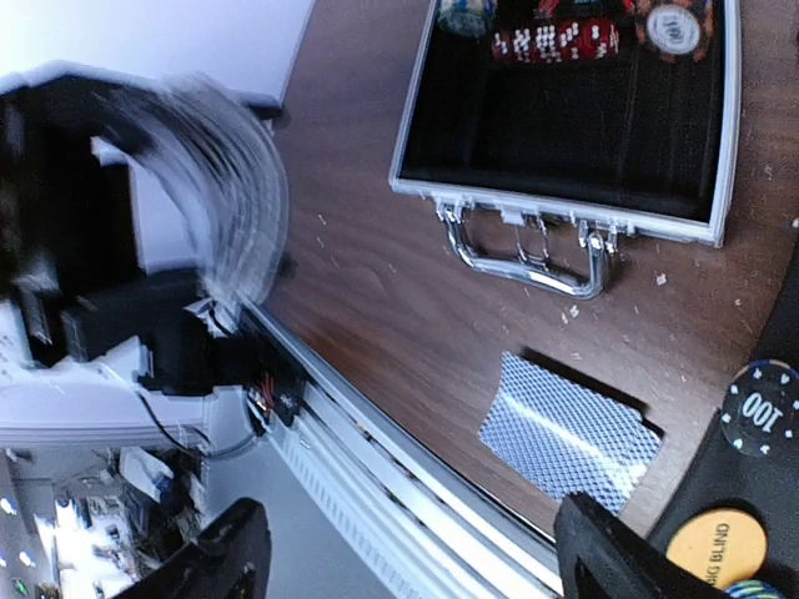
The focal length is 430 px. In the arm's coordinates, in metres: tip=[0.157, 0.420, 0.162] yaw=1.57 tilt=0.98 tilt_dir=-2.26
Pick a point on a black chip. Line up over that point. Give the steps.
Black chip: pixel (762, 402)
Where the gripper would land: (624, 433)
Offset right in the picture ≈ 0.068 m
Offset up in the picture ≈ 0.014 m
Picture right, in the arm's axes = (cos(yaw), sin(yaw)) = (cos(1.57), sin(1.57)) = (0.001, 1.000)
Picture up, in the arm's axes = (-sin(yaw), cos(yaw)) = (-1.000, 0.001)
Move = offset right * picture right + offset up * picture up = 0.068 * (0.001, 1.000) + 0.014 * (-1.000, 0.001) = (-0.014, 0.068) m
Target = tip + move = (0.157, 0.420) + (-0.014, 0.068) = (0.143, 0.488) m
Distance to move = sqrt((-0.014)^2 + 0.068^2) = 0.069 m
Lined up before moving (within 0.02 m)? 0.069 >= 0.02, so no
